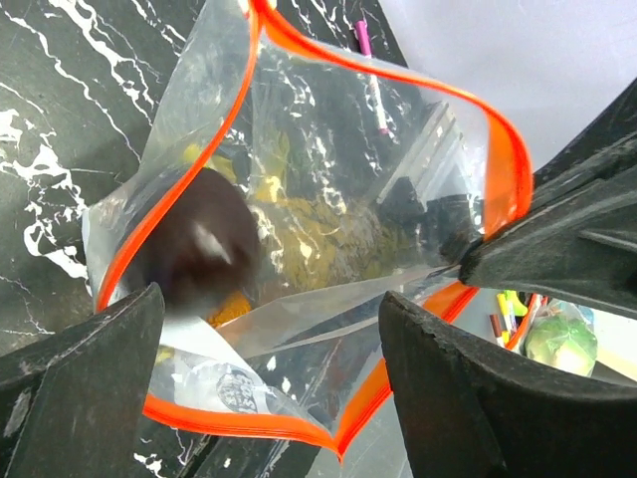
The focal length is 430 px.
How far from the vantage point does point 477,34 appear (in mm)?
610

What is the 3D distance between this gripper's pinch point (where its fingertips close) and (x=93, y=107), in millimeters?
241

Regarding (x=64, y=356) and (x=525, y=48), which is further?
(x=525, y=48)

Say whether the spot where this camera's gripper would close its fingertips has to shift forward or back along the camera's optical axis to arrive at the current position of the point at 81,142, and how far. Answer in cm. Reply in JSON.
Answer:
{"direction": "forward", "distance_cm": 14.3}

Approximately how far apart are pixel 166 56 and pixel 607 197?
1.093 ft

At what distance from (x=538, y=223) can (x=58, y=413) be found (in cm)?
12.9

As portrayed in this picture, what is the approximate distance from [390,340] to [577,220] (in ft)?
0.205

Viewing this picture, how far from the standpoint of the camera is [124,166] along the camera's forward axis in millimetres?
314

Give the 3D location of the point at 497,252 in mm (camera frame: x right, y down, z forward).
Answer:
(51, 4, 130)

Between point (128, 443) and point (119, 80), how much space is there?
289 millimetres

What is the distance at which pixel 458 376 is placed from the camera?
0.282 feet

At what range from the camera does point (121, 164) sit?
31.2 centimetres

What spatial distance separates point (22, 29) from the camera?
0.267 metres

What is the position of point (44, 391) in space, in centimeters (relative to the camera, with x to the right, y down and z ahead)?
(-4.8, 2.7, 6.9)

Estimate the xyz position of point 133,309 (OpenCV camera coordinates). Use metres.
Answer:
(-0.052, 0.020, 0.116)

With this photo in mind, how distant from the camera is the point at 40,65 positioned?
274mm

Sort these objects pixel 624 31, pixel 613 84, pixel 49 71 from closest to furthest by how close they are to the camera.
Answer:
pixel 49 71 < pixel 624 31 < pixel 613 84

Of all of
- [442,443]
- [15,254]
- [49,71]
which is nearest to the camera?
[442,443]

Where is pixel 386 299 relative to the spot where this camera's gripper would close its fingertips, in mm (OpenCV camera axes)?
(39, -1, -8)

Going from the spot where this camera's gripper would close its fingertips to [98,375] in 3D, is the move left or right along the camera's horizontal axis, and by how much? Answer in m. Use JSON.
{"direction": "left", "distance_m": 0.032}

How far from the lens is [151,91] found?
33.5cm

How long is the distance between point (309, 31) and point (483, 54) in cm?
28.0

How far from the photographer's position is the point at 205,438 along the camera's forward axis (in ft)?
1.151

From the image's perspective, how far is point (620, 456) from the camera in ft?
0.170

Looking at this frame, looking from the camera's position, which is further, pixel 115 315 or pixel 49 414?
pixel 115 315

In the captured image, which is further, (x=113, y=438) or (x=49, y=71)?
(x=49, y=71)

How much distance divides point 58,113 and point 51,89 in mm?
17
